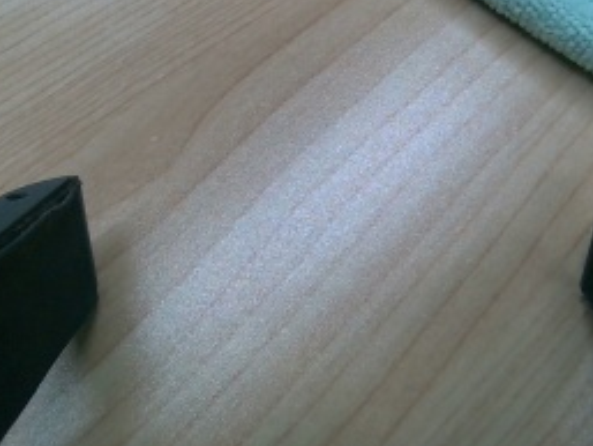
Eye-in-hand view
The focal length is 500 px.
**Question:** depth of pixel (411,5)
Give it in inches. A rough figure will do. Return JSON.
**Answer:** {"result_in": 5}

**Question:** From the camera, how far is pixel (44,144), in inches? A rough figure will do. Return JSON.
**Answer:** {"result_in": 4}

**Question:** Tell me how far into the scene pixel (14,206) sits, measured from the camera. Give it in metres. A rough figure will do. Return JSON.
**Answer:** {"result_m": 0.07}

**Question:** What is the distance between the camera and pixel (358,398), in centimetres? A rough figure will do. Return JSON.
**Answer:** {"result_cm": 9}

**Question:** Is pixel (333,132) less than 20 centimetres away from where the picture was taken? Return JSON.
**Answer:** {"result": true}

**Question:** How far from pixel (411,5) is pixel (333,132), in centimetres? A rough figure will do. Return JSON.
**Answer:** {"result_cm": 4}

